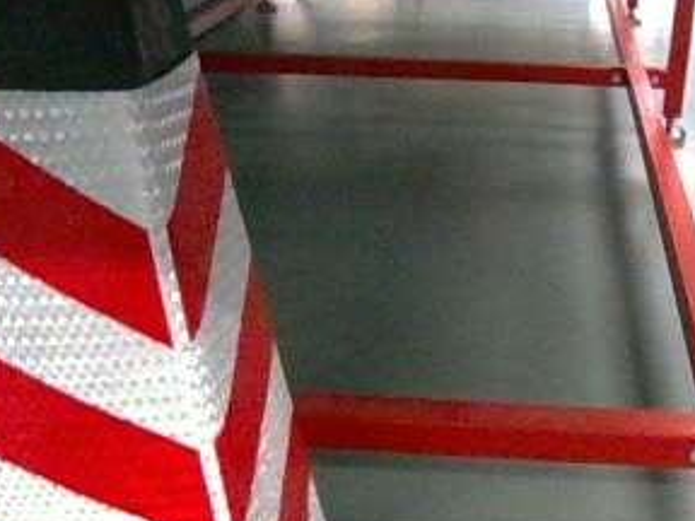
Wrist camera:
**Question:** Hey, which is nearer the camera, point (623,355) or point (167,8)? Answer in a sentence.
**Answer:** Checking point (623,355) against point (167,8), the one with less depth is point (167,8).

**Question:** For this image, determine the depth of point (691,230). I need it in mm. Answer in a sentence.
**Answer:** The camera sees point (691,230) at a depth of 1217 mm.

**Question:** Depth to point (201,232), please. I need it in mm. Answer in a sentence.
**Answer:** From the viewpoint of this photo, point (201,232) is 565 mm away.

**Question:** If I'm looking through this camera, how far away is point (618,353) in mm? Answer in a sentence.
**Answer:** The depth of point (618,353) is 1222 mm.

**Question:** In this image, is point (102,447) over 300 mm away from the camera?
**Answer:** Yes

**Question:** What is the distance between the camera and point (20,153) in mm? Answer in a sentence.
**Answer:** Point (20,153) has a depth from the camera of 521 mm.

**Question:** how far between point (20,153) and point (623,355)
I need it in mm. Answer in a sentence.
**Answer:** The 3D distance between point (20,153) and point (623,355) comes to 882 mm.

